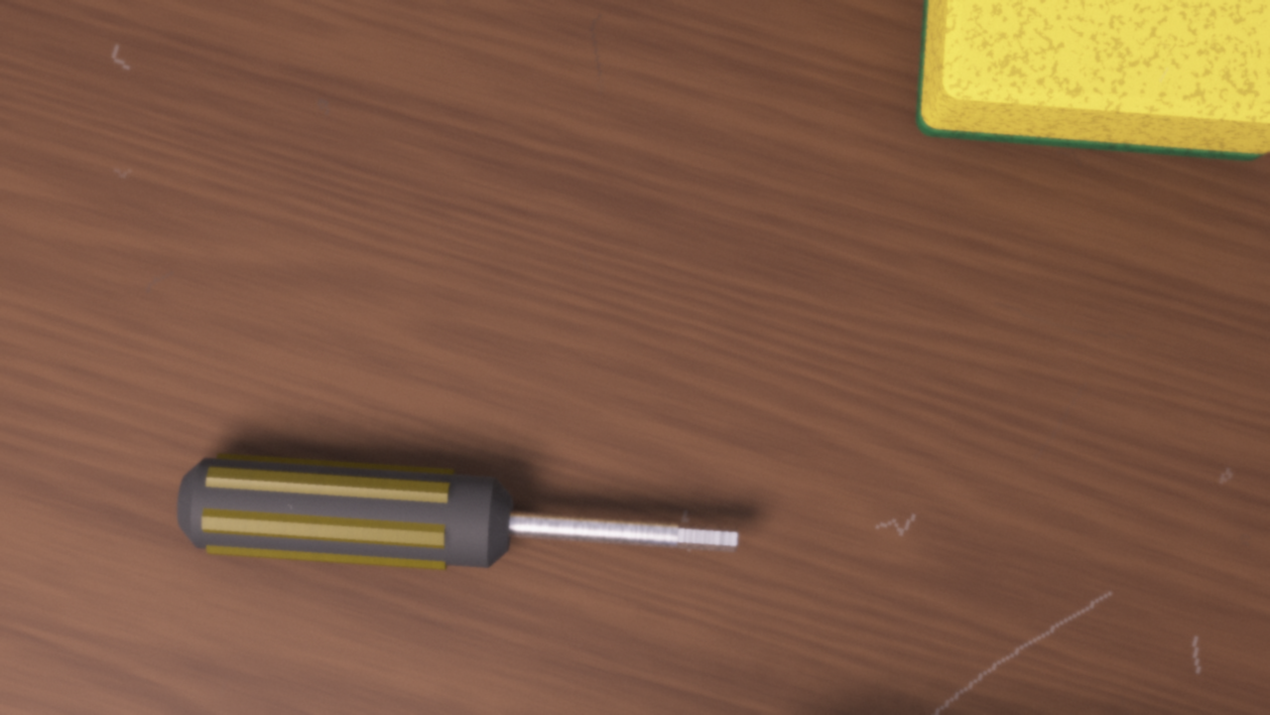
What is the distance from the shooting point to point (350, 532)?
0.32 m

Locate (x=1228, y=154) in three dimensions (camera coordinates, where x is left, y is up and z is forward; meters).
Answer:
(-0.101, 0.034, 0.333)

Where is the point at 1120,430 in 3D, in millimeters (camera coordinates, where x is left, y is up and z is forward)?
(-83, -12, 334)

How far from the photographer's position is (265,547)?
32.1cm

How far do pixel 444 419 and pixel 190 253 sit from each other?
0.05 meters

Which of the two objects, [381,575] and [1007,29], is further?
[381,575]

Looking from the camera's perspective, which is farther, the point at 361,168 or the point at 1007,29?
the point at 361,168

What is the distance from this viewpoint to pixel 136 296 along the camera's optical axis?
336mm

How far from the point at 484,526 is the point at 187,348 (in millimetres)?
63

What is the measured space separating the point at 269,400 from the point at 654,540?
7.0cm

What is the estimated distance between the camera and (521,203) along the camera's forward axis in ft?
1.11

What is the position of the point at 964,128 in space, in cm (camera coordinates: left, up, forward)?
(-5.5, 3.8, 32.8)

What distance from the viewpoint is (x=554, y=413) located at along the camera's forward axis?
1.097 ft

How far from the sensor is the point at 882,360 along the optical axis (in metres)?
0.34

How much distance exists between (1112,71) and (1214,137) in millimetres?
27

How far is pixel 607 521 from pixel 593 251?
0.05m

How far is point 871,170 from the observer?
1.108 feet

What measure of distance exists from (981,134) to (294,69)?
0.12 metres

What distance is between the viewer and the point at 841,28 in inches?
13.38

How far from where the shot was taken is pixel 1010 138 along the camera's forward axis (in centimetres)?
33.3
